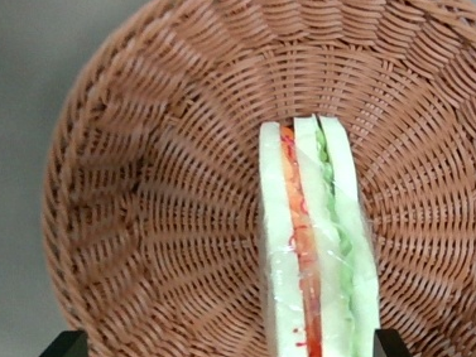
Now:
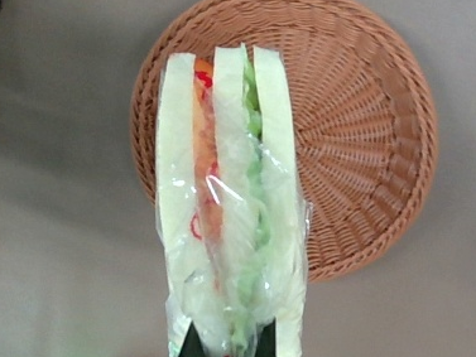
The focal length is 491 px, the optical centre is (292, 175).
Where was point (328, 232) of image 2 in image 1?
out of view
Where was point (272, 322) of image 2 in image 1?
moved
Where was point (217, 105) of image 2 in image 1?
moved
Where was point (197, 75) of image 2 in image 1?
moved
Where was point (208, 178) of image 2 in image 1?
moved
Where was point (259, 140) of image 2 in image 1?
moved
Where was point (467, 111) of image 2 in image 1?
out of view
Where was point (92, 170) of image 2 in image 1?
out of view
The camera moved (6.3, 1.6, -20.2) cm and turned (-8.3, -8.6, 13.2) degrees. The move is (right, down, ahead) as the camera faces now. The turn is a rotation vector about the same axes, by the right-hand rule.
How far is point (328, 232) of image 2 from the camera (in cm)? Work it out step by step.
In image 1: out of view, so can't triangulate
Estimated depth ~ 52.3 cm
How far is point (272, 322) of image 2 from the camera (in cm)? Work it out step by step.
In image 1: it moved, so can't triangulate
Estimated depth ~ 13.8 cm
